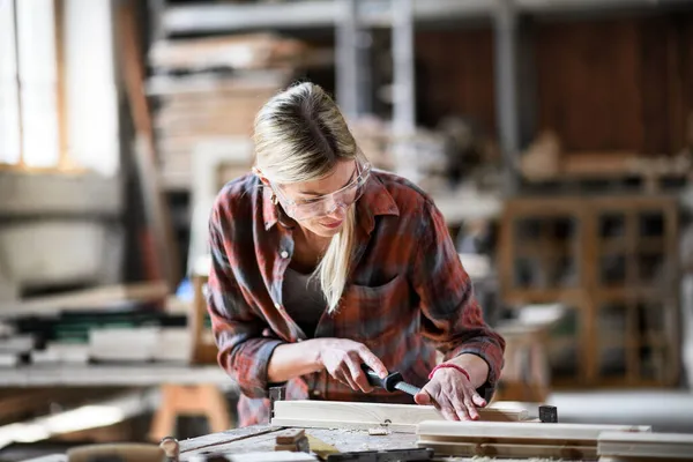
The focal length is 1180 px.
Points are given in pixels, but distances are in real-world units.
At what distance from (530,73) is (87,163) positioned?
17.5 feet

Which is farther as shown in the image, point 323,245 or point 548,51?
point 548,51

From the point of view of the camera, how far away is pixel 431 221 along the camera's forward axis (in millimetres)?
2990

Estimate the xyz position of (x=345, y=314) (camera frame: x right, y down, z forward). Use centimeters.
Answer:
(0, 21, 300)

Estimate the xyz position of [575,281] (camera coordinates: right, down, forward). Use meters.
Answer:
(2.02, 0.44, 10.34)

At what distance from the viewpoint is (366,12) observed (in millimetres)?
10789

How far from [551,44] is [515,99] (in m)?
2.22

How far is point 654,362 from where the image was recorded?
10.5 meters

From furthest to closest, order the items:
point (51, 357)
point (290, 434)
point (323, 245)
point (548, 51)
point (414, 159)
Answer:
point (548, 51)
point (414, 159)
point (51, 357)
point (323, 245)
point (290, 434)

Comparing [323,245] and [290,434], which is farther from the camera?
[323,245]

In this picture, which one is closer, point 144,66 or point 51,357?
point 51,357

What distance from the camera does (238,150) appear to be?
755 centimetres

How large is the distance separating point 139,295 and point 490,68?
22.0 ft

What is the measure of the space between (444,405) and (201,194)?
521 centimetres

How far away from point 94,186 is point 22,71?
49.0 inches

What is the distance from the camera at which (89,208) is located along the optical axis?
9664 mm

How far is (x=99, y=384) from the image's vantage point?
4781 mm

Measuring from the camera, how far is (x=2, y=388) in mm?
5211

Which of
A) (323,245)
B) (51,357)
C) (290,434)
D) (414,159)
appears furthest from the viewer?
(414,159)

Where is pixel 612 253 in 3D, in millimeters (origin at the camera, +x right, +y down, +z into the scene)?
(2413, 204, 10656)

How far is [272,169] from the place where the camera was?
2.80m

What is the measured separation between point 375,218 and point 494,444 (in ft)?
2.56

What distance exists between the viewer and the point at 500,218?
10.3 meters
